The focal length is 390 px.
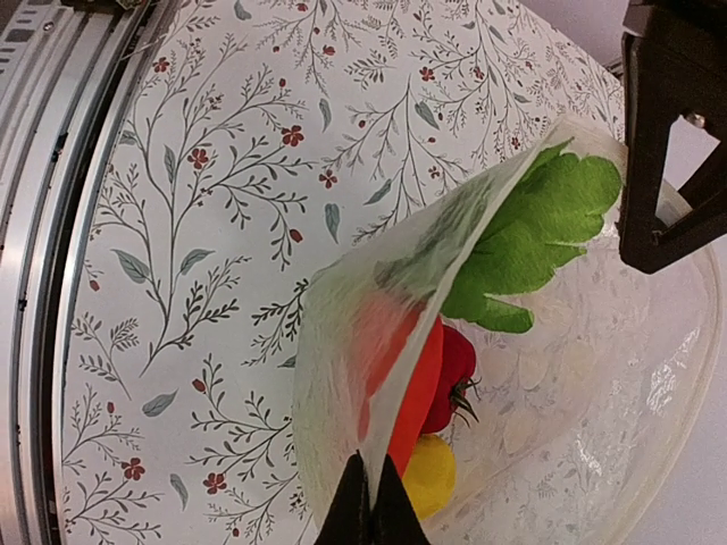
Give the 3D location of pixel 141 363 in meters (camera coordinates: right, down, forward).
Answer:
(-0.157, 0.066, 0.236)

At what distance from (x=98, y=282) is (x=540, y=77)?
0.539 meters

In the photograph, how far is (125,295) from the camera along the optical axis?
236 mm

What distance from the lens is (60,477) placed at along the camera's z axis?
19.7 centimetres

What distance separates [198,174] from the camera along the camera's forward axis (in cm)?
26.3

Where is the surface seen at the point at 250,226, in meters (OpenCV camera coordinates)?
(-0.085, -0.032, 0.276)

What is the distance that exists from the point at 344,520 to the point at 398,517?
0.010 metres

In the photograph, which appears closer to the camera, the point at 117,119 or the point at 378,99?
the point at 117,119

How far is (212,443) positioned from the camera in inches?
9.81

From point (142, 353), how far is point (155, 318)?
27mm

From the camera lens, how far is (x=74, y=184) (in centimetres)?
22.8

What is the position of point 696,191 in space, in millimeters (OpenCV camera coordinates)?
(119, -28, 101)

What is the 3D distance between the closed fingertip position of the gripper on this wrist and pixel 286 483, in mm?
217

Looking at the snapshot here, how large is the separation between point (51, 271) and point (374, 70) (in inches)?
12.74

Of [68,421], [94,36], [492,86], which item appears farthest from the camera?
[492,86]

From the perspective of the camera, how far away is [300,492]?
0.270m

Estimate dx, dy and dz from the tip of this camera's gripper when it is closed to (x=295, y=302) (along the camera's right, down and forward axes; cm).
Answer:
(-5.3, -2.8, 19.2)

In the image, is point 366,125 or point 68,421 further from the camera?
point 366,125

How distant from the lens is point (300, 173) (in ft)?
0.970

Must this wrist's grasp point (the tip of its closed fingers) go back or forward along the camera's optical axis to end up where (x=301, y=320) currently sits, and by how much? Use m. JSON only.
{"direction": "forward", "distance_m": 0.189}

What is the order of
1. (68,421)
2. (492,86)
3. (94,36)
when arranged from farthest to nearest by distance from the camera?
(492,86) > (94,36) > (68,421)

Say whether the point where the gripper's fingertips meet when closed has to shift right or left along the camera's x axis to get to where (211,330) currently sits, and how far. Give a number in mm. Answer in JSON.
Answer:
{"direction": "left", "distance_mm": 110}

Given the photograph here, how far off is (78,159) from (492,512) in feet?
1.622

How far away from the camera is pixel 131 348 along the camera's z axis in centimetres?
23.4

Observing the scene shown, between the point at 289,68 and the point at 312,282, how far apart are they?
185 mm

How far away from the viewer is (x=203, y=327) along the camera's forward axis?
257 mm
